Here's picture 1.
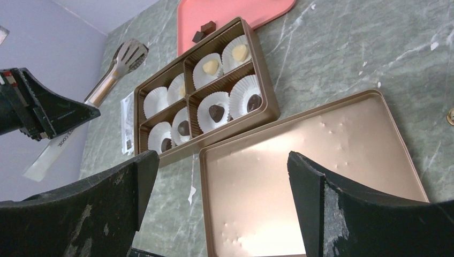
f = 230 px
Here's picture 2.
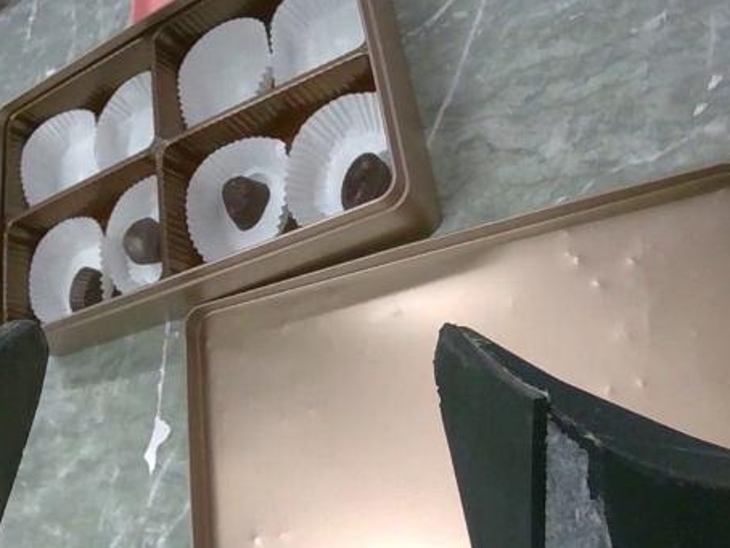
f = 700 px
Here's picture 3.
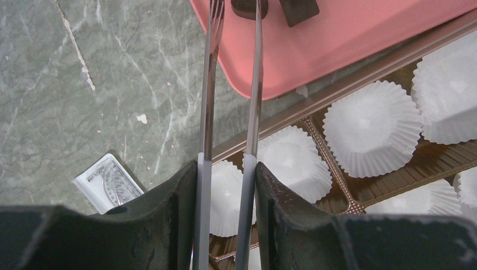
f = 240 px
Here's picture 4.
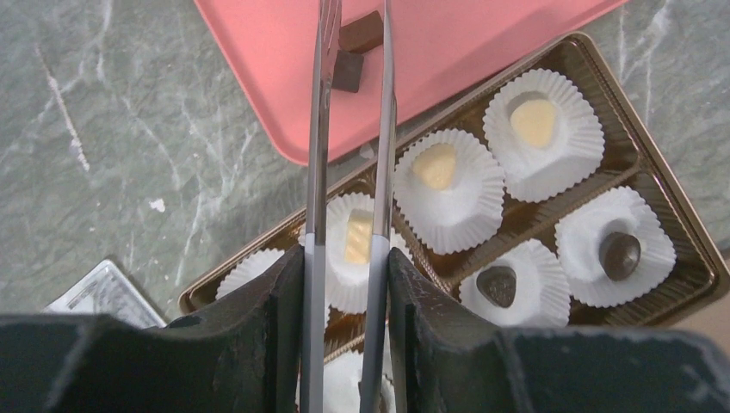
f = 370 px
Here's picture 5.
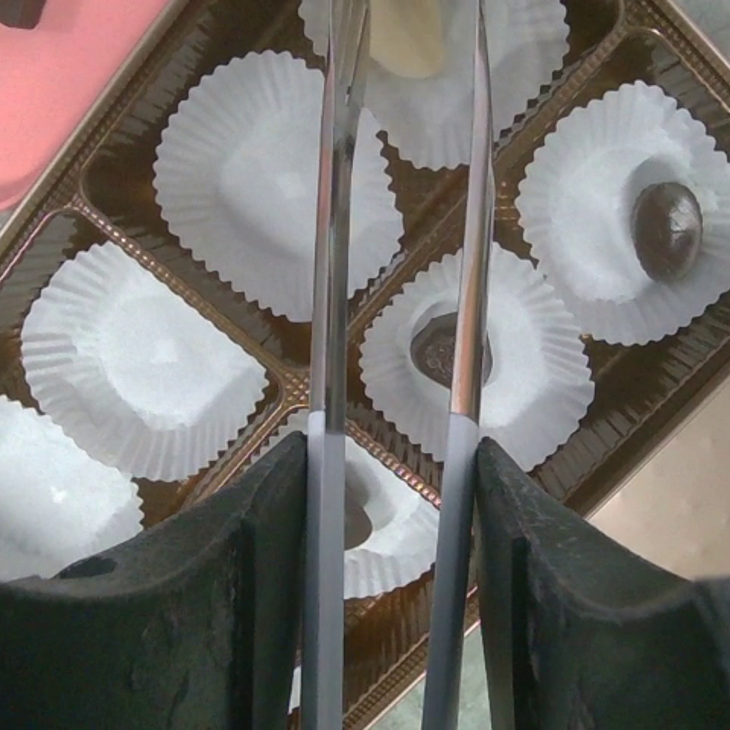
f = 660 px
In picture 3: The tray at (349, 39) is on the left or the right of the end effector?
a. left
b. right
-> b.
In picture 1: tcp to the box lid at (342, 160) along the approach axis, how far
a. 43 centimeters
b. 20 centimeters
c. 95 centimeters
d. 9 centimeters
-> d.
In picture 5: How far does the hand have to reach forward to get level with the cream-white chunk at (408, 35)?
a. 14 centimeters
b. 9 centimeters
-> a.
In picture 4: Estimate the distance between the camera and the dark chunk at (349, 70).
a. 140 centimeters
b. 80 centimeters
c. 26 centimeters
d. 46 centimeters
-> c.
